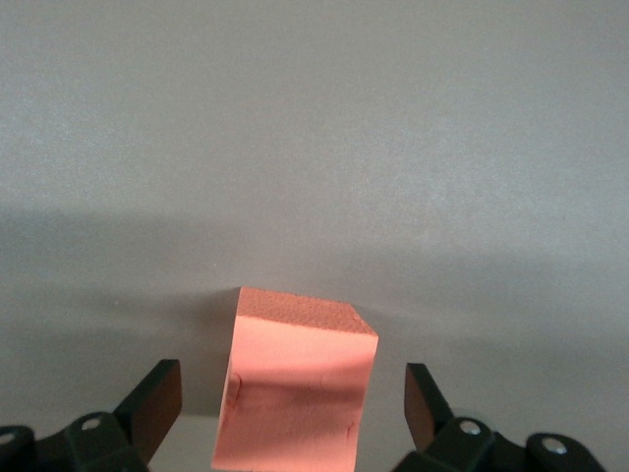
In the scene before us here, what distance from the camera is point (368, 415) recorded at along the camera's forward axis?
0.21m

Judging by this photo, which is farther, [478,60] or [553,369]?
[553,369]

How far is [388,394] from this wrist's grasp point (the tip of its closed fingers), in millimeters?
76

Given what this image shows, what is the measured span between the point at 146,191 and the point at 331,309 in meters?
0.11

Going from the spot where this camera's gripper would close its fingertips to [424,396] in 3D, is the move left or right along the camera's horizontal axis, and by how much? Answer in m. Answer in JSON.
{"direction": "right", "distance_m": 0.045}

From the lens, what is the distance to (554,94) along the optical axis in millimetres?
215

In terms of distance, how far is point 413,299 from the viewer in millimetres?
212

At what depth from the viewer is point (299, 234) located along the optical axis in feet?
0.66

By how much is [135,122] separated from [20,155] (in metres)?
0.06

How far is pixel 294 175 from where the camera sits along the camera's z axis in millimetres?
197

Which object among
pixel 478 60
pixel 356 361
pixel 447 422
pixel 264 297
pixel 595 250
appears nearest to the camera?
pixel 447 422

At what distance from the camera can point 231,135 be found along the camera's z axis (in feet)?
0.63

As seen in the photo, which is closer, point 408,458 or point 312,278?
point 408,458

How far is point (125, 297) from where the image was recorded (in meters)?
0.19

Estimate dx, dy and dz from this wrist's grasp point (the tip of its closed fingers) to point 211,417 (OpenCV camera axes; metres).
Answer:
(-0.046, 0.032, 0.037)

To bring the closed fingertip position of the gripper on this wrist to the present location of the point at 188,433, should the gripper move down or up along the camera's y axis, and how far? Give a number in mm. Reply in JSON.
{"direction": "down", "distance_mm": 40}

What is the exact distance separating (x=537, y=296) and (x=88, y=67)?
0.882ft

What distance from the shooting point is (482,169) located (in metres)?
0.21

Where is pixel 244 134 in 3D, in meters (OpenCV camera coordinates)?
(-0.037, -0.053, 0.192)

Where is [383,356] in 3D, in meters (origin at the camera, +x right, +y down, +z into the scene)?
(0.037, 0.065, 0.213)

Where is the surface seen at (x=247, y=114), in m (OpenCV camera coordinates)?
(-0.035, -0.063, 0.191)

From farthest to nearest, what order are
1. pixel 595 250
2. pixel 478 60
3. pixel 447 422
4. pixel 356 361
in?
1. pixel 595 250
2. pixel 478 60
3. pixel 356 361
4. pixel 447 422

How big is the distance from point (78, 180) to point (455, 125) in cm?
19.6

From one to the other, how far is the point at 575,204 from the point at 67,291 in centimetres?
28.2

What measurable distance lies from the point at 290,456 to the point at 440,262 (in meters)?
0.13

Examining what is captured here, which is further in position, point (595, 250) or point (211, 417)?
point (595, 250)

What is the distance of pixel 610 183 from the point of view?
0.23 meters
